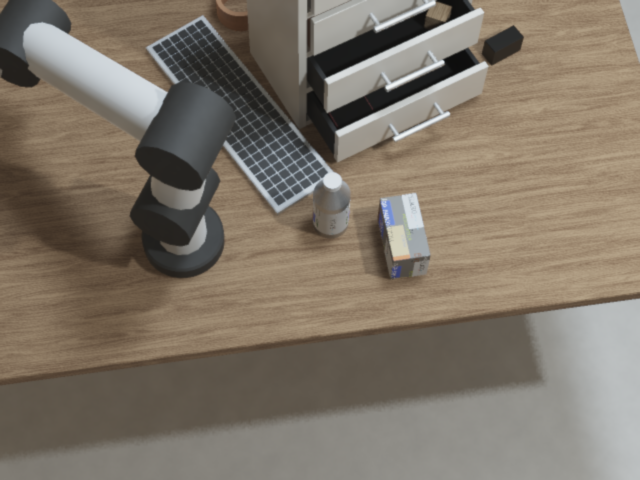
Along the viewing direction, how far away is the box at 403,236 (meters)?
2.01 m
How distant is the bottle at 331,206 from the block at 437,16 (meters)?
0.41 m
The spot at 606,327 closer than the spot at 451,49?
no
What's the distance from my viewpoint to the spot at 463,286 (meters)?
2.06 m
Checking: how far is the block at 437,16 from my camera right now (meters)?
2.11 m
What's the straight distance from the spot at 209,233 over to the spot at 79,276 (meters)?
0.24 m
